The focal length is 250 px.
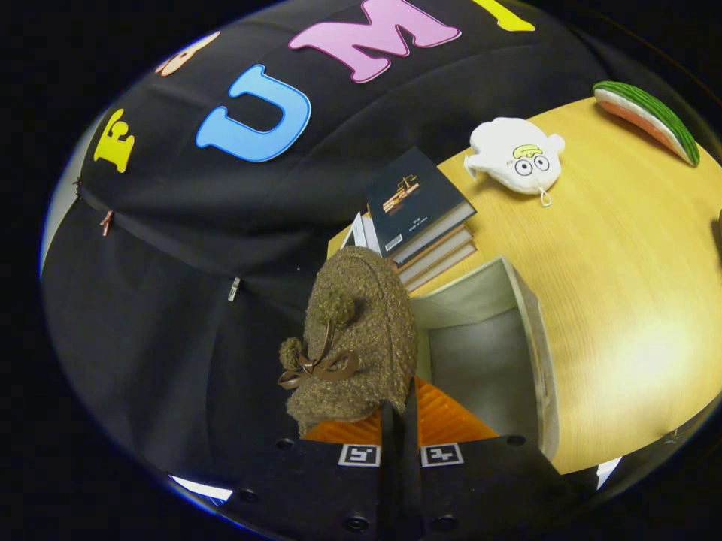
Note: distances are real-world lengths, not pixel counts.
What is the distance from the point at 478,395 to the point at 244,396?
31.88 inches

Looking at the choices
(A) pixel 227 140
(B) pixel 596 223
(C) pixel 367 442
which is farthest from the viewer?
(A) pixel 227 140

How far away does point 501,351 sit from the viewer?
0.290m

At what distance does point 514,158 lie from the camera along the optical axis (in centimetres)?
30.0

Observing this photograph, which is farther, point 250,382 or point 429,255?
point 250,382

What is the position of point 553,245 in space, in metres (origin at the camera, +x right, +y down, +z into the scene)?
(0.293, -0.049, 0.294)

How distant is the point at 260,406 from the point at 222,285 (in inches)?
22.12

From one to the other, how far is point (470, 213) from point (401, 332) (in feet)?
0.931

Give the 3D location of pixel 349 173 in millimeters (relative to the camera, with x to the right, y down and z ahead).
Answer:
(-45, -336, 694)

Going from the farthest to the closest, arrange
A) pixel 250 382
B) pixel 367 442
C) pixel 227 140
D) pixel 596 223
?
pixel 250 382 → pixel 227 140 → pixel 596 223 → pixel 367 442

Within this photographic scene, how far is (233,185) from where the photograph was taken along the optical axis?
2.285ft

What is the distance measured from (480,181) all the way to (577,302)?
359mm

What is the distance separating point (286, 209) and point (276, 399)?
778 mm

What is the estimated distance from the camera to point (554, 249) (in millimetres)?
291

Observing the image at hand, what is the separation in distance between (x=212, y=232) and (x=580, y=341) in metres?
1.093

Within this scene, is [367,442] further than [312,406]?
No

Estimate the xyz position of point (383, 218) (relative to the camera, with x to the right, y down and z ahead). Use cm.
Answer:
(3.9, -11.1, 44.4)

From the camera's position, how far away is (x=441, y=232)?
35.6 centimetres

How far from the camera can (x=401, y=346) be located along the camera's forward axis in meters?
0.125

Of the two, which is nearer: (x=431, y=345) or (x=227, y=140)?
(x=431, y=345)

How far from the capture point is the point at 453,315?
309 millimetres

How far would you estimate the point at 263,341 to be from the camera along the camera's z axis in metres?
0.879

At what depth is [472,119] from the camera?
514mm
